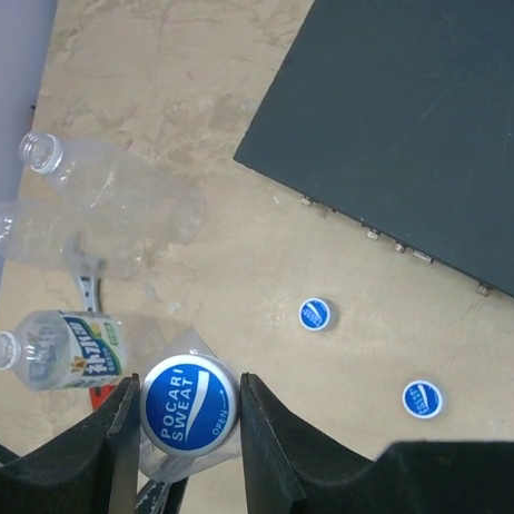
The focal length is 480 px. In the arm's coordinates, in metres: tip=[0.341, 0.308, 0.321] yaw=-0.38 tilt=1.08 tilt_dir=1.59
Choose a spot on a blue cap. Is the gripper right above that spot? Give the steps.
Blue cap: at (421, 392)
Where the gripper would land: (414, 379)
Offset right in the picture ~ 0.007 m
Offset up in the picture ~ -0.010 m
Picture right, in the arm's axes = (cos(yaw), sin(yaw)) = (cos(-0.38), sin(-0.38)) = (0.929, -0.371)
Picture up, in the arm's axes = (-sin(yaw), cos(yaw)) = (0.371, 0.929)
Move = offset right * picture right + offset up * picture up = 0.007 * (0.929, -0.371) + (-0.010) * (0.371, 0.929) = (0.003, -0.012) m
New position = tip + move = (0.341, 0.308) + (0.003, -0.012) = (0.344, 0.296) m
Distance to move = sqrt(0.003**2 + (-0.012)**2) = 0.012 m
Lined up (within 0.02 m)? 0.012 < 0.02, so yes
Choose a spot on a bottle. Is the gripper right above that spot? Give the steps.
Bottle: at (102, 178)
Where the gripper would land: (414, 379)
Offset right in the picture ~ -0.195 m
Offset up in the picture ~ 0.168 m
Picture right, in the arm's axes = (cos(yaw), sin(yaw)) = (cos(-0.38), sin(-0.38)) = (0.929, -0.371)
Picture up, in the arm's axes = (-sin(yaw), cos(yaw)) = (0.371, 0.929)
Move = offset right * picture right + offset up * picture up = -0.195 * (0.929, -0.371) + 0.168 * (0.371, 0.929) = (-0.119, 0.228) m
New position = tip + move = (0.341, 0.308) + (-0.119, 0.228) = (0.222, 0.536) m
Distance to move = sqrt((-0.119)**2 + 0.228**2) = 0.257 m
Lined up (within 0.02 m)? 0.257 >= 0.02, so no
